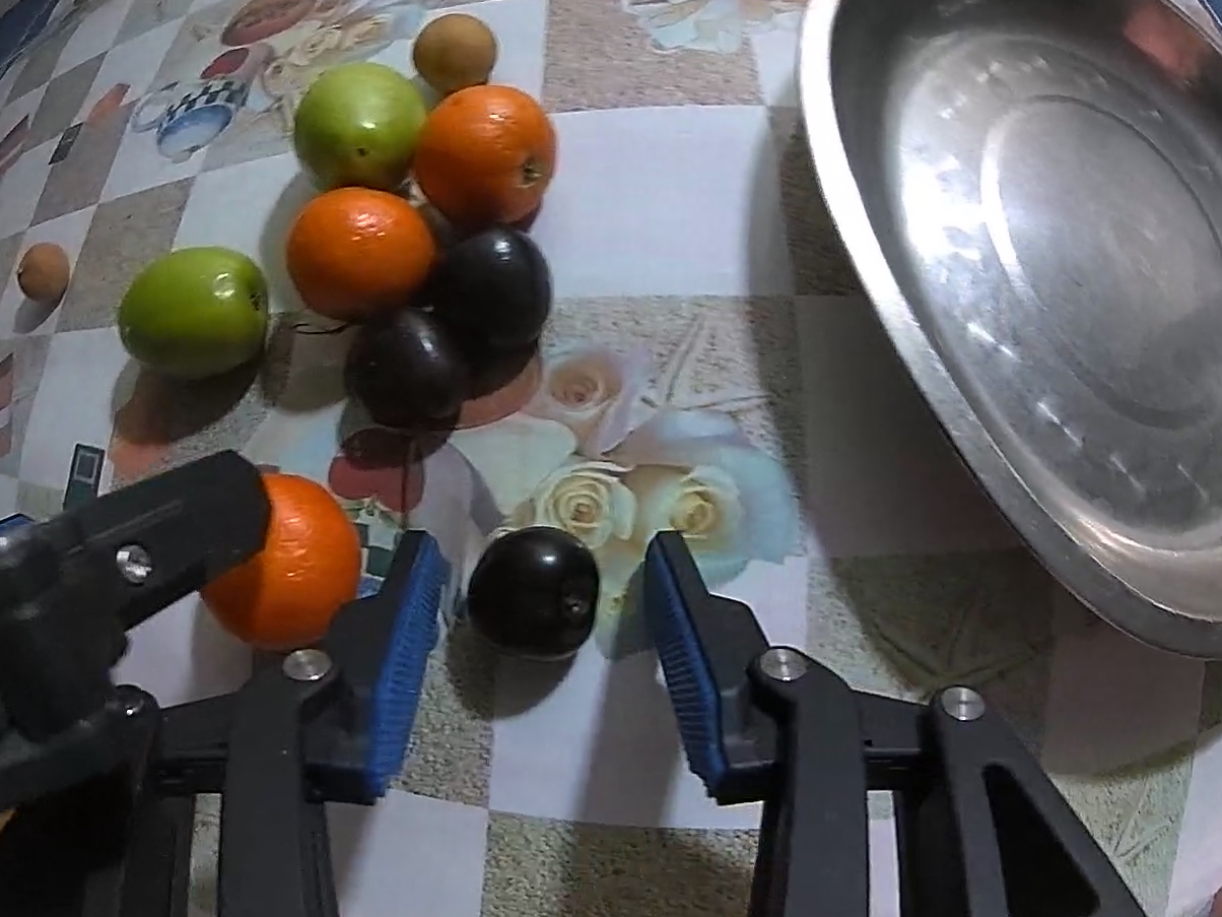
(1) How wide does the hand have to open to take the dark plum at (532, 590) (metres)?
Solution: 0.026 meters
(2) In this picture, how far from the camera is the dark plum at (532, 590)?
[A] 0.115 meters
[B] 0.077 meters
Solution: A
